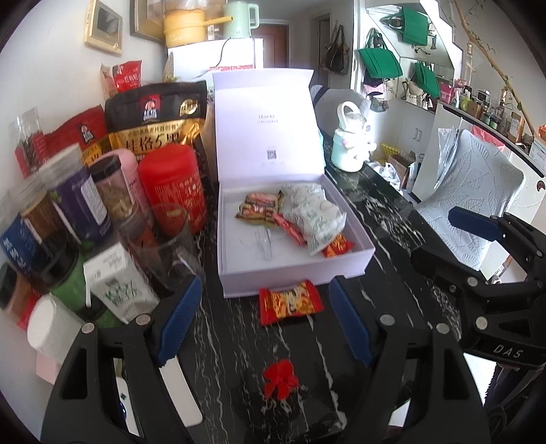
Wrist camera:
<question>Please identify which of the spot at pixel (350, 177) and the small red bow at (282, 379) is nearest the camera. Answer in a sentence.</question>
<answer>Between the spot at pixel (350, 177) and the small red bow at (282, 379), the lens is nearest to the small red bow at (282, 379).</answer>
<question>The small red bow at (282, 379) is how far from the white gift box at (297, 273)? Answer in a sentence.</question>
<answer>From the white gift box at (297, 273) to the small red bow at (282, 379) it is 139 millimeters.</answer>
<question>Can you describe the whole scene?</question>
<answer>A white box with its lid raised holds wrapped packets and a clear plastic bag, with a red and gold packet and a small red bow lying in front of it. The left side is crowded with jars, canisters and bags, and green and white items hang in the background. Black gripper parts reach in from the bottom and right edges.</answer>
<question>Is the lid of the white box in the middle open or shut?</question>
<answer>Open</answer>
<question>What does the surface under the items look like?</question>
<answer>A dark surface with small pale marks</answer>
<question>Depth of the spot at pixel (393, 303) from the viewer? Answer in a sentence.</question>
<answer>The spot at pixel (393, 303) appears at a camera distance of 261 millimeters.</answer>
